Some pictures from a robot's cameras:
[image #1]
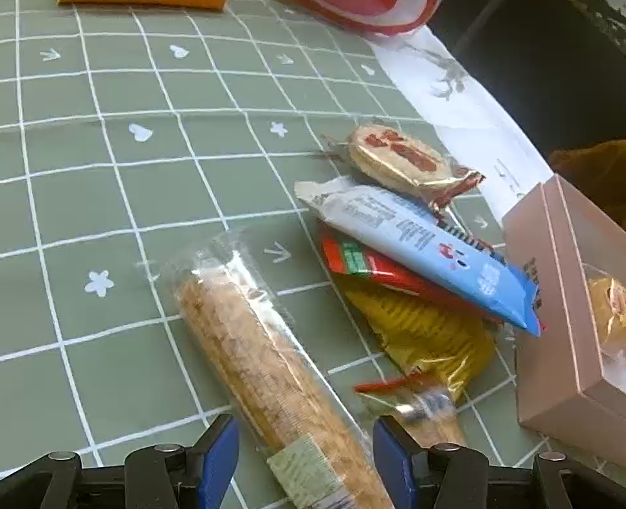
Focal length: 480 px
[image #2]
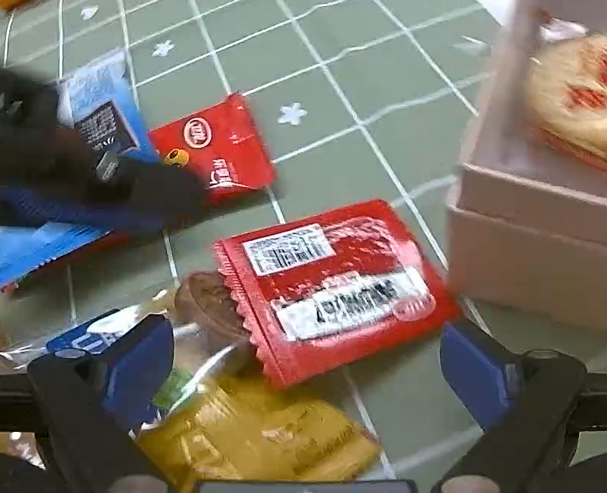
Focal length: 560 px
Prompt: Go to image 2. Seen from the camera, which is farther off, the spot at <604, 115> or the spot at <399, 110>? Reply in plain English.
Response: Comparing how far the spot at <604, 115> and the spot at <399, 110> are from the camera, the farther is the spot at <399, 110>.

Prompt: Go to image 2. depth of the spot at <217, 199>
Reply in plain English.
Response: The range from the camera to the spot at <217, 199> is 0.239 m.

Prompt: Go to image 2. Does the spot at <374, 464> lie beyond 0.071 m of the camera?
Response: Yes.

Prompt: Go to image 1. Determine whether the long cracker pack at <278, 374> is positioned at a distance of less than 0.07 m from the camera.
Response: No.

